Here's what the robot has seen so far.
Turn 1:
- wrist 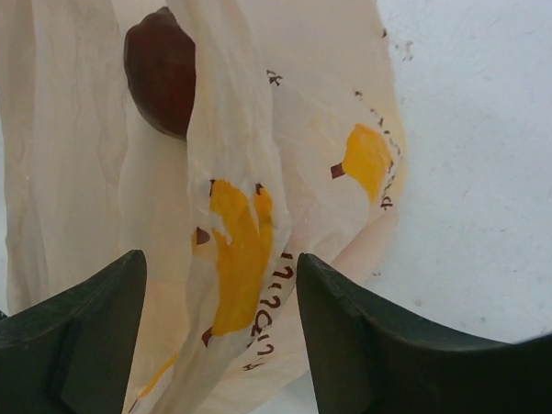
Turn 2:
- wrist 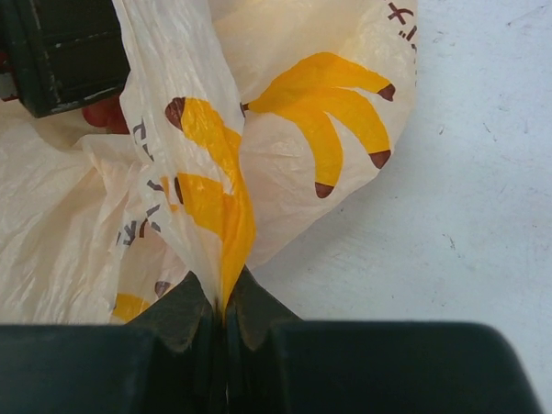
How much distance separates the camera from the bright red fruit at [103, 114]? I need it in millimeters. 208 millimetres
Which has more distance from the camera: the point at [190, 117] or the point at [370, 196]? the point at [370, 196]
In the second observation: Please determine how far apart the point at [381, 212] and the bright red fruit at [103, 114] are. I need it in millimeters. 157 millimetres
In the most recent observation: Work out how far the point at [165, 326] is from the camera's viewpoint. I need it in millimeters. 76 millimetres
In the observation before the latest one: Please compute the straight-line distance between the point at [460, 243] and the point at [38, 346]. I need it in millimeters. 294 millimetres
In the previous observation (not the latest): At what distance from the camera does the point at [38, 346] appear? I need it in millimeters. 60 millimetres
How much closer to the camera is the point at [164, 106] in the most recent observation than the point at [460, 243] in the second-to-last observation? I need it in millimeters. 187 millimetres
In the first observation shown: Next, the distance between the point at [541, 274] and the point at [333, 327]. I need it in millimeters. 261 millimetres
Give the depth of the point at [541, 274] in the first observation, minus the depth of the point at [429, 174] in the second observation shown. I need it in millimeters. 82 millimetres
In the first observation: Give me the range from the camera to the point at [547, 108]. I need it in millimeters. 303 millimetres
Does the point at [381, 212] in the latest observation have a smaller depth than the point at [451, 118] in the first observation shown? yes
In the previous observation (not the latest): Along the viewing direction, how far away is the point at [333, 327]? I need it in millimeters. 97 millimetres
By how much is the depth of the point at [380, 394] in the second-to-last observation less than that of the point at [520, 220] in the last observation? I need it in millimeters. 135 millimetres
